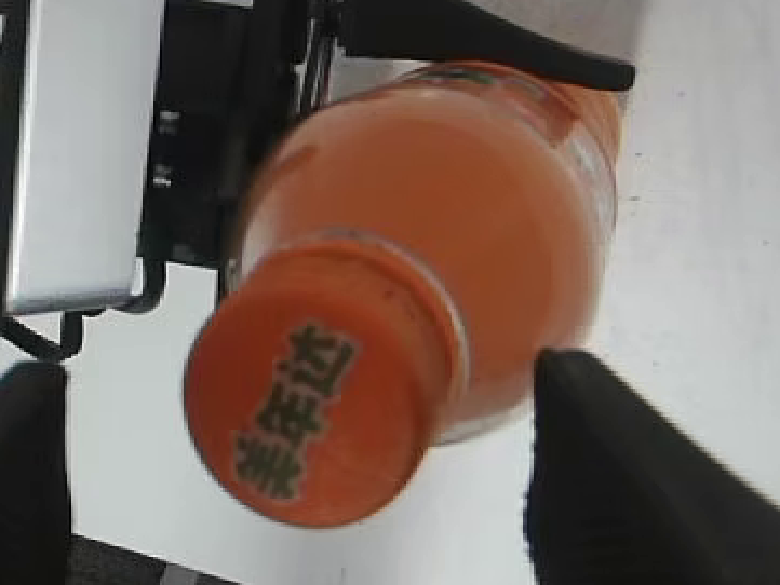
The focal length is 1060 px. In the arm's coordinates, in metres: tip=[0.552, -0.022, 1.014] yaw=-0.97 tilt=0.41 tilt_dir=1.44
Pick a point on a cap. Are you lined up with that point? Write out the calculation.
Cap: at (312, 411)
Spot straight below the gripper: (301, 439)
Error right in the picture ≈ 0.002 m
Error up in the picture ≈ 0.005 m
Picture right, in the arm's axes = (cos(yaw), sin(yaw)) = (cos(-0.97), sin(-0.97)) = (0.565, -0.825)
Picture up, in the arm's axes = (-sin(yaw), cos(yaw)) = (0.825, 0.565)
Move = error right × picture right + error up × picture up = 0.002 × (0.565, -0.825) + 0.005 × (0.825, 0.565) = (0.005, 0.001) m
New position = tip + move = (0.552, -0.022) + (0.005, 0.001) = (0.557, -0.021) m
Length of the move = √(0.005² + 0.001²) = 0.005 m
Lined up (within 0.02 m)? 0.005 < 0.02, so yes
